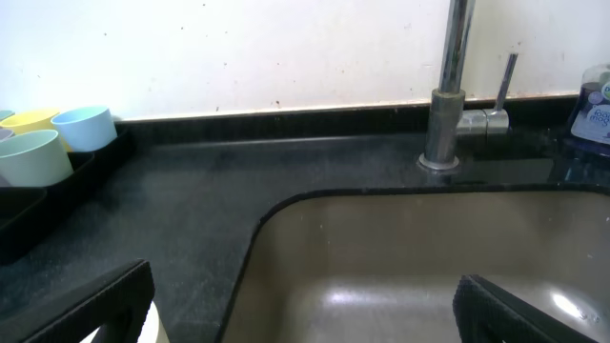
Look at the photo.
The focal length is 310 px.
Prompt: Which has fewer pixel columns between it and the image's left edge: the faucet at <452, 122> or the white cup at <34, 162>?
Response: the white cup

Prompt: Which way should the gripper drift, left or right, to bump into the faucet at <452, 122>?
Response: right

Prompt: Were the photo reflected across its vertical midline, where would the white cup at <34, 162> end up, left or right?
Response: right

